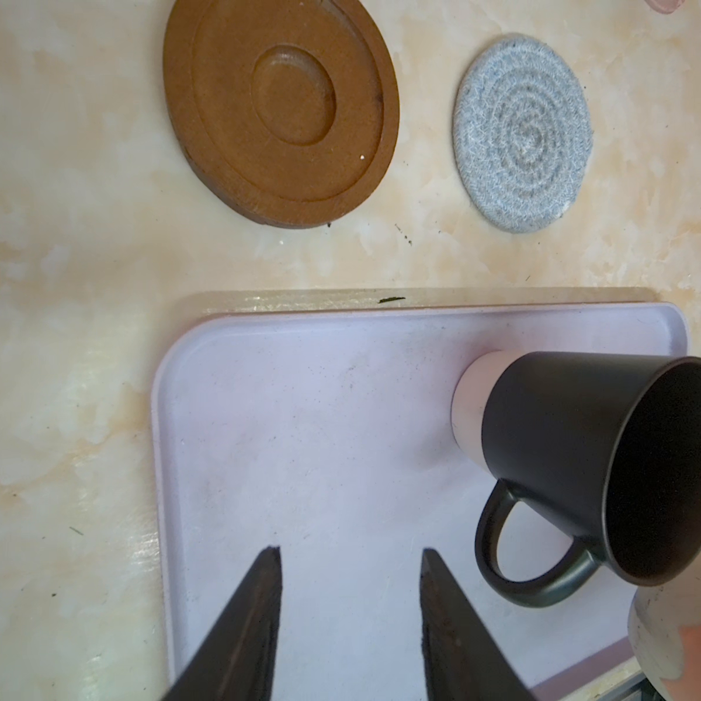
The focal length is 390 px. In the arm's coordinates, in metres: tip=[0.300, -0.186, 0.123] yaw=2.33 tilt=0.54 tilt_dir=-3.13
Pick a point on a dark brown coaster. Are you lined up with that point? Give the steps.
Dark brown coaster: pixel (277, 71)
Spot straight below the gripper: (261, 437)
Error right in the picture ≈ 0.009 m
Error up in the picture ≈ 0.161 m
Picture right, in the arm's axes = (cos(yaw), sin(yaw)) = (cos(2.33), sin(2.33)) = (-0.688, 0.725)
Picture up, in the arm's axes = (-sin(yaw), cos(yaw)) = (-0.725, -0.688)
Move = error right * picture right + error up * picture up = 0.009 * (-0.688, 0.725) + 0.161 * (-0.725, -0.688) = (-0.123, -0.104) m
Target = tip + move = (0.300, -0.186) + (-0.123, -0.104) = (0.177, -0.290) m
Distance to move = sqrt((-0.123)^2 + (-0.104)^2) = 0.161 m
Lined up (within 0.02 m)? 0.161 >= 0.02, so no
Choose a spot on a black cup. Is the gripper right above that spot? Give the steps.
Black cup: pixel (600, 436)
Spot straight below the gripper: (261, 437)
Error right in the picture ≈ 0.109 m
Error up in the picture ≈ 0.014 m
Picture right, in the arm's axes = (cos(yaw), sin(yaw)) = (cos(2.33), sin(2.33)) = (-0.688, 0.725)
Picture up, in the arm's axes = (-sin(yaw), cos(yaw)) = (-0.725, -0.688)
Move = error right * picture right + error up * picture up = 0.109 * (-0.688, 0.725) + 0.014 * (-0.725, -0.688) = (-0.085, 0.069) m
Target = tip + move = (0.300, -0.186) + (-0.085, 0.069) = (0.215, -0.117) m
Distance to move = sqrt((-0.085)^2 + 0.069^2) = 0.109 m
Lined up (within 0.02 m)? 0.109 >= 0.02, so no
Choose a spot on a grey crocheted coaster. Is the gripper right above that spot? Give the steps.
Grey crocheted coaster: pixel (523, 120)
Spot straight below the gripper: (261, 437)
Error right in the picture ≈ 0.157 m
Error up in the picture ≈ 0.165 m
Picture right, in the arm's axes = (cos(yaw), sin(yaw)) = (cos(2.33), sin(2.33)) = (-0.688, 0.725)
Picture up, in the arm's axes = (-sin(yaw), cos(yaw)) = (-0.725, -0.688)
Move = error right * picture right + error up * picture up = 0.157 * (-0.688, 0.725) + 0.165 * (-0.725, -0.688) = (-0.228, 0.000) m
Target = tip + move = (0.300, -0.186) + (-0.228, 0.000) = (0.072, -0.186) m
Distance to move = sqrt((-0.228)^2 + 0.000^2) = 0.228 m
Lined up (within 0.02 m)? 0.228 >= 0.02, so no
